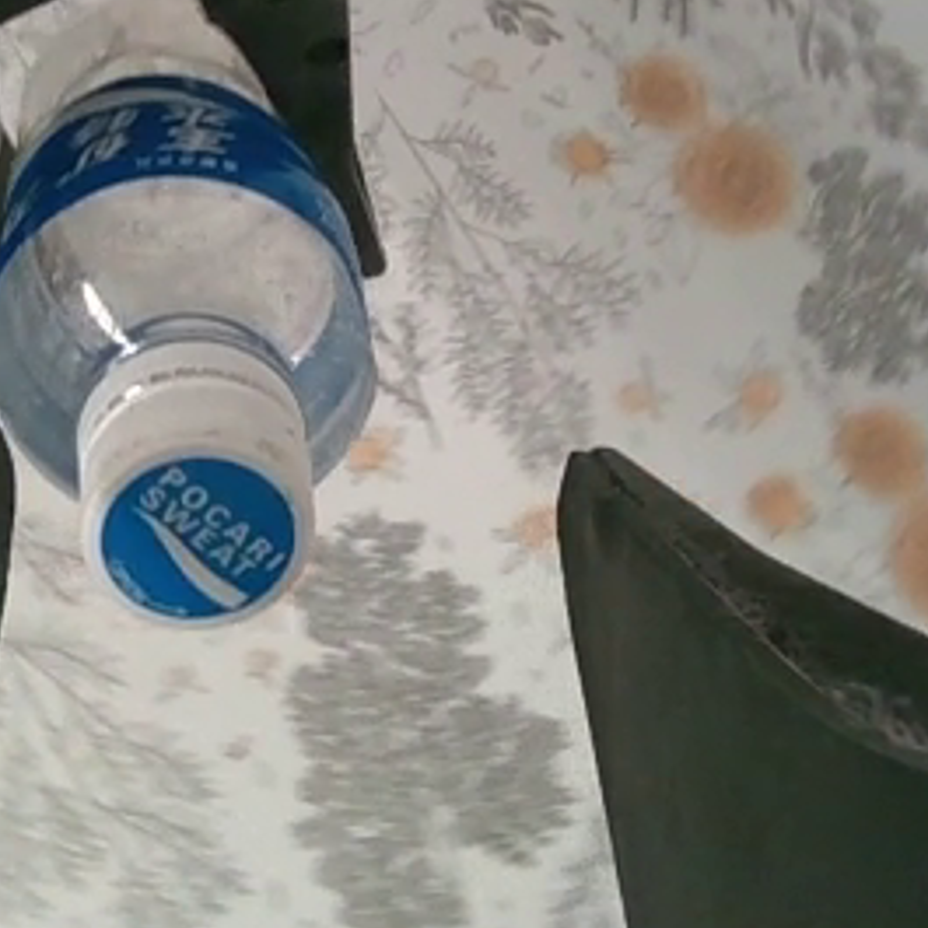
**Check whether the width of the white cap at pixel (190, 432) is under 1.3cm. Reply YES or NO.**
NO

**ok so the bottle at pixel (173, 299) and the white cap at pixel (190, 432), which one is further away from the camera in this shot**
the bottle

